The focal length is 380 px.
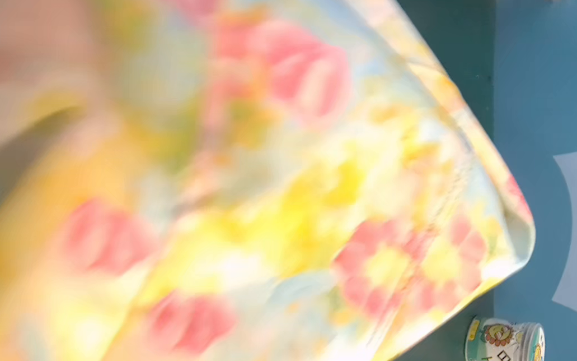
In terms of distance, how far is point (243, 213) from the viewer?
145 millimetres

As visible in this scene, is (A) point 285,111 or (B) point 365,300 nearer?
(A) point 285,111

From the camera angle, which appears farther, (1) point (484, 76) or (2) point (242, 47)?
(1) point (484, 76)

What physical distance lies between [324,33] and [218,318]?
0.109 meters

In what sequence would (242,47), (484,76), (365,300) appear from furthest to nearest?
(484,76)
(365,300)
(242,47)

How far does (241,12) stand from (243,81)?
20mm

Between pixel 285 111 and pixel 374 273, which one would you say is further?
pixel 374 273

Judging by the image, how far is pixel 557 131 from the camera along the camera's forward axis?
489mm

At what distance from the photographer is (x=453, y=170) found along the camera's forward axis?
0.171 meters

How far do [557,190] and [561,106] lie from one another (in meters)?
0.111

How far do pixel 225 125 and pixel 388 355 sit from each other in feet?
0.400

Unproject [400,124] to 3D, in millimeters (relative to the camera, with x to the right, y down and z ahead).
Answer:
(48, -22, 159)

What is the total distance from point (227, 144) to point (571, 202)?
546mm

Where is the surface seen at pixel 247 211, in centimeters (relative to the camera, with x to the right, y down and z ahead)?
(-1.5, 1.2, 14.5)

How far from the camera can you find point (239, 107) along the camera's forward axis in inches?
5.52

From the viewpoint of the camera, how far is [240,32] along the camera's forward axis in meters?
0.137

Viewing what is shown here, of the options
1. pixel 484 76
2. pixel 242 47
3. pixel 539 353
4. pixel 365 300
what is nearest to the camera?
pixel 242 47

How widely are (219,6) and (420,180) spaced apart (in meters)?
0.101

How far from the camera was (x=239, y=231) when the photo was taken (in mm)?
147

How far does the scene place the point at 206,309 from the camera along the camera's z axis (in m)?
0.148

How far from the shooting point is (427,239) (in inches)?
6.71

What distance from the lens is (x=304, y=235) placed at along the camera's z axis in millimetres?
156

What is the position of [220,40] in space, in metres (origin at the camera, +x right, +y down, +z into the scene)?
(-0.021, -0.042, 0.135)
